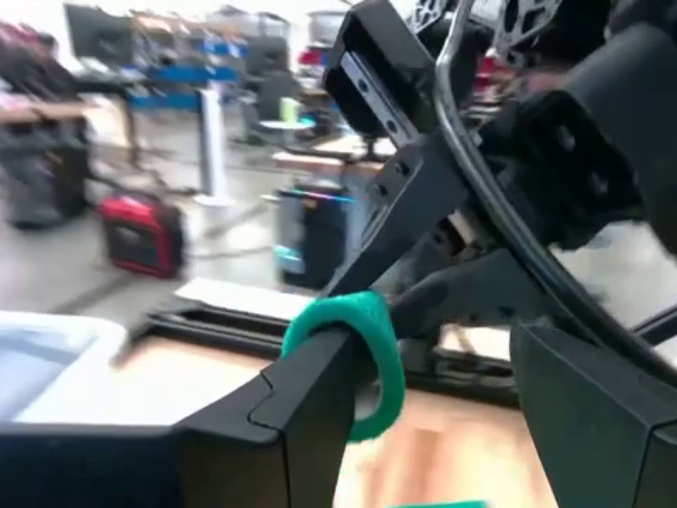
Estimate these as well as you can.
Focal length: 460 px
Where along the depth axis is the bandage at (371, 370), counting from the camera? Tell me briefly. Answer: The depth is 10 centimetres.
Where along the depth axis is point (126, 122), counting from the camera? Tell me briefly. Answer: The depth is 394 centimetres.
Where along the depth axis is point (20, 244), counting from the camera? Tell me briefly. Answer: The depth is 298 centimetres.
Where along the depth axis is point (394, 92), counting from the camera? Tell me briefly. Answer: The depth is 18 centimetres.
Where along the depth axis is point (490, 486), counting from the camera? Tell me briefly. Answer: The depth is 40 centimetres.
Where along the depth axis is point (158, 120), counting from the camera? Tell me briefly. Answer: The depth is 432 centimetres.
Which is the closer of the two, point (30, 85) or point (549, 309)? Tell me briefly. Answer: Pretty sure it's point (549, 309).
Now find how far the bandage at (371, 370) is from point (394, 92). Tell me briefly. Answer: About 12 centimetres.
